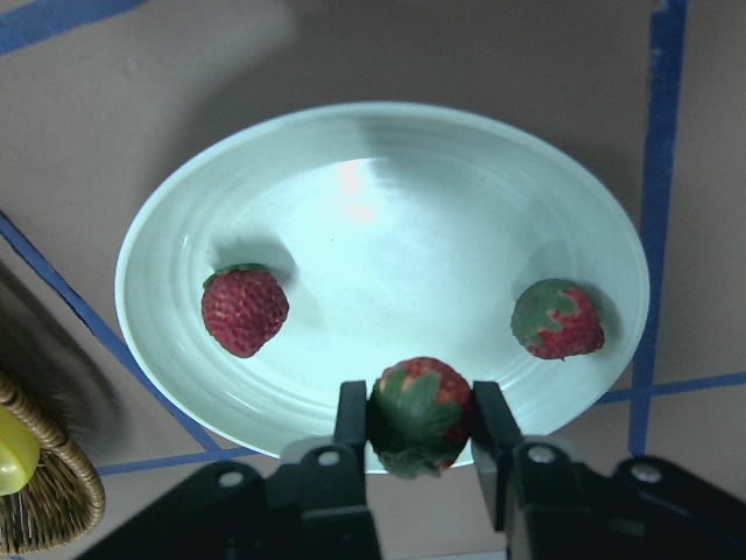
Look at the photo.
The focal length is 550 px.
1. Looking at this frame, how far are the fingertips from the plate at (x=402, y=221)? Use millimetres. A rough figure will do.
68 mm.
